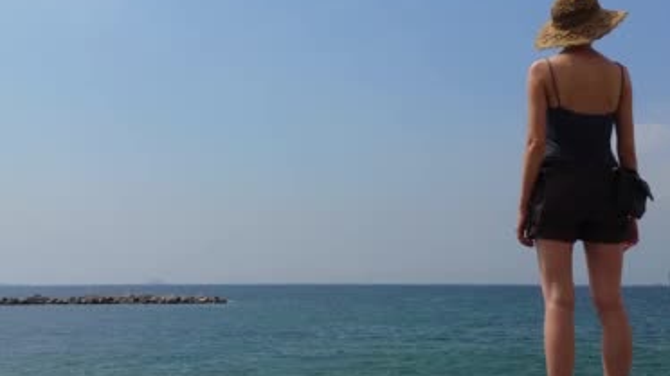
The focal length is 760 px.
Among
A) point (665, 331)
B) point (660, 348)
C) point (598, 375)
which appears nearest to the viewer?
point (598, 375)

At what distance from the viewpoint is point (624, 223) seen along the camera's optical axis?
4.78m

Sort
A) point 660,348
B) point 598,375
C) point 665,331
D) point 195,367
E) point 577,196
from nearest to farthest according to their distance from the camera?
point 577,196, point 598,375, point 195,367, point 660,348, point 665,331

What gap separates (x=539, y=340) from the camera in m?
41.8

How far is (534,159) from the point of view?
185 inches

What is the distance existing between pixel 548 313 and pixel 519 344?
120ft

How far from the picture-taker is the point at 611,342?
4.81 m

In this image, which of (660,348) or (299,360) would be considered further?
(660,348)

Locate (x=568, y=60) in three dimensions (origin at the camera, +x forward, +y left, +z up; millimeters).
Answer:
(4806, -1476, 807)

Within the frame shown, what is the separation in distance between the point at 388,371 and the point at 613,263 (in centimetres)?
2342

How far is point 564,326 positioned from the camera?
4.68 meters

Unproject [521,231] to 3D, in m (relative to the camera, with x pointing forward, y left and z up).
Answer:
(4.92, -1.21, -0.28)

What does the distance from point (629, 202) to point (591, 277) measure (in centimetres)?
54

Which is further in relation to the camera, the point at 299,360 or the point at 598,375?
the point at 299,360

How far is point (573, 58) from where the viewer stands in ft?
15.8

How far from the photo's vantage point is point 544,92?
187 inches

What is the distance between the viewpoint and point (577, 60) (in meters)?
4.81

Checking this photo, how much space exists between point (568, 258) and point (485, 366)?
25.3 metres

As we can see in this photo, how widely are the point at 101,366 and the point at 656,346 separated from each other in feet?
94.1

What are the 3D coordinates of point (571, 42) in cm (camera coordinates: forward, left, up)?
(486, -151, 93)

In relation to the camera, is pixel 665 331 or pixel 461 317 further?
pixel 461 317

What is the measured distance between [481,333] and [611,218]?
150ft

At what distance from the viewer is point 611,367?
481 cm
